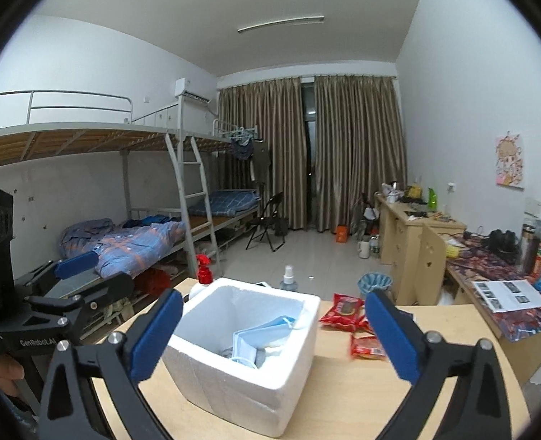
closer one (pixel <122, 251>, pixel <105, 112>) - Pixel <122, 251>
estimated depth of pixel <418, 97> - 2.05 m
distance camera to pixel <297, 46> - 2.65 m
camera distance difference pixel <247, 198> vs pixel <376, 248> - 0.98 m
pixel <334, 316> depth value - 0.44 m
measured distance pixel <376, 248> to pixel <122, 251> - 2.70 m
